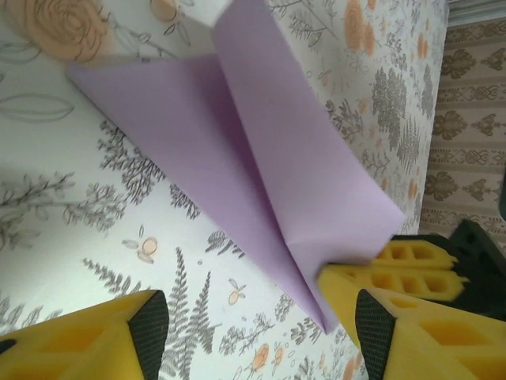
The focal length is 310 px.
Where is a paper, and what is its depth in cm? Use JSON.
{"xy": [232, 123], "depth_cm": 15.8}
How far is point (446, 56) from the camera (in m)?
0.708
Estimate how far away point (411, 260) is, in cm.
15.5
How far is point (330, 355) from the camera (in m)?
0.334
